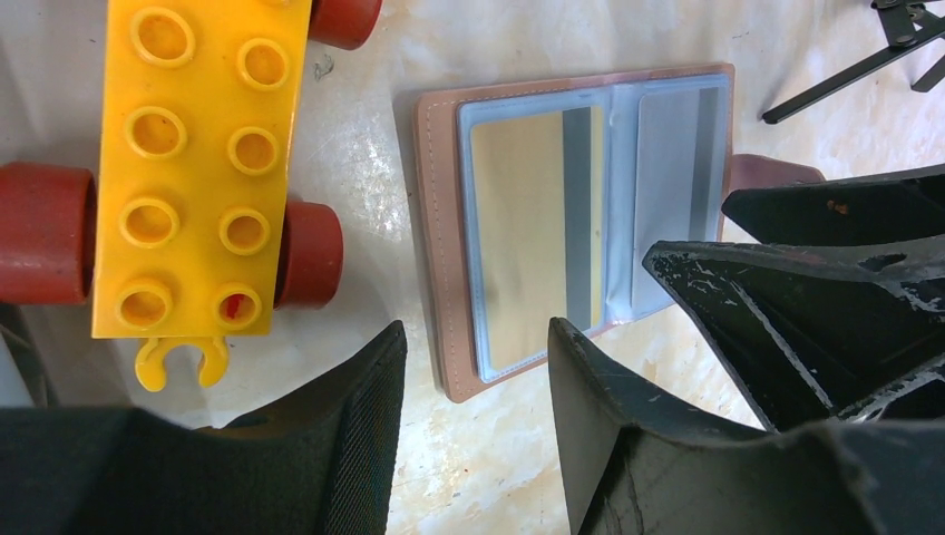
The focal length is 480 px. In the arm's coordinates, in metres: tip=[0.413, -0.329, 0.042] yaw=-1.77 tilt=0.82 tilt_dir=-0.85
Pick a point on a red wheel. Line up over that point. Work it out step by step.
Red wheel: pixel (47, 192)
Going straight down, the gripper lands at: (456, 316)
Error right in the picture ≈ -0.094 m
Error up in the picture ≈ 0.047 m
Picture right, in the arm's axes = (cos(yaw), sin(yaw)) = (cos(-1.77), sin(-1.77)) = (-0.198, -0.980)
Picture up, in the arm's axes = (-sin(yaw), cos(yaw)) = (0.980, -0.198)
Move = error right × picture right + error up × picture up = -0.094 × (-0.198, -0.980) + 0.047 × (0.980, -0.198) = (0.065, 0.083) m
Goal = tip + move = (0.413, -0.329) + (0.065, 0.083) = (0.478, -0.246) m
Length of the move = √(0.065² + 0.083²) = 0.105 m
Lined up before moving (within 0.02 m)? 0.105 ≥ 0.02, so no
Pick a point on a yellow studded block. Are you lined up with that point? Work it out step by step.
Yellow studded block: pixel (205, 56)
Going straight down, the gripper lands at: (456, 316)
Error right in the picture ≈ -0.067 m
Error up in the picture ≈ 0.071 m
Picture right, in the arm's axes = (cos(yaw), sin(yaw)) = (cos(-1.77), sin(-1.77)) = (-0.198, -0.980)
Picture up, in the arm's axes = (-sin(yaw), cos(yaw)) = (0.980, -0.198)
Move = error right × picture right + error up × picture up = -0.067 × (-0.198, -0.980) + 0.071 × (0.980, -0.198) = (0.083, 0.052) m
Goal = tip + move = (0.413, -0.329) + (0.083, 0.052) = (0.496, -0.277) m
Length of the move = √(0.083² + 0.052²) = 0.098 m
Lined up (within 0.02 m)? 0.098 ≥ 0.02, so no
